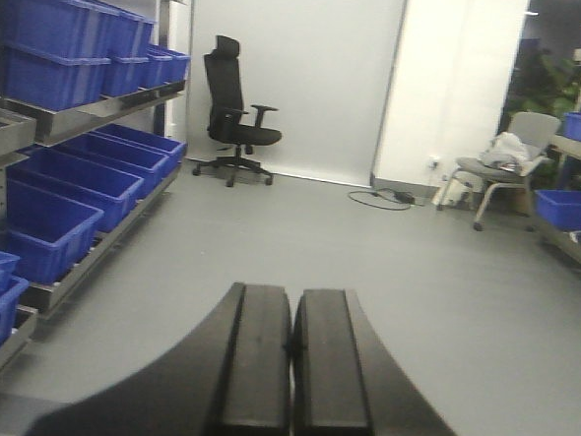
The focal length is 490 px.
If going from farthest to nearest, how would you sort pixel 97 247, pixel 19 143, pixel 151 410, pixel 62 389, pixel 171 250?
1. pixel 171 250
2. pixel 97 247
3. pixel 62 389
4. pixel 19 143
5. pixel 151 410

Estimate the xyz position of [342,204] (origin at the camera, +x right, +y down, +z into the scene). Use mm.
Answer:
(400, -107, 3779)

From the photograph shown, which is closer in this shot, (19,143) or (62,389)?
(19,143)

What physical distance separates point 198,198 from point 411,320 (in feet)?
5.841

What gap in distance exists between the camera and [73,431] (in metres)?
0.062

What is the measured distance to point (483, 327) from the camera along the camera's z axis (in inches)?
86.50

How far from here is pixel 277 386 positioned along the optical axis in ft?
0.279

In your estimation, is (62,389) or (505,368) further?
(505,368)

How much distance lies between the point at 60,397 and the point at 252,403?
4.962 ft

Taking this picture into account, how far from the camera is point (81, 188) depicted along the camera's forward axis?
1828 mm

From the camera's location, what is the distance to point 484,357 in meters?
1.949

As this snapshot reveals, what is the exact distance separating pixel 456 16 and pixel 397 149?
1124 millimetres

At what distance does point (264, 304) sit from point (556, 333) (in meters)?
2.472

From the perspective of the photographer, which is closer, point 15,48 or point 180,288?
point 15,48

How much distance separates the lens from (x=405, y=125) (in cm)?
414.2

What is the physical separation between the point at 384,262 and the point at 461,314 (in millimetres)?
571

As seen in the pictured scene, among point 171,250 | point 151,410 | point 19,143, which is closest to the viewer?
point 151,410

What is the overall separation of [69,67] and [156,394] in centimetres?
131.3

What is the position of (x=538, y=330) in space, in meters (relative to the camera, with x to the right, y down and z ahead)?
(1.105, 0.501, 2.232)

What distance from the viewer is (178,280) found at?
2.139 meters

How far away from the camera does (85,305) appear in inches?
71.65

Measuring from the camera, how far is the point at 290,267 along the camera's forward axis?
2.547m

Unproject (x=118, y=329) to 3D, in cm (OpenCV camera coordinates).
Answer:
(-59.9, 38.8, 171.7)
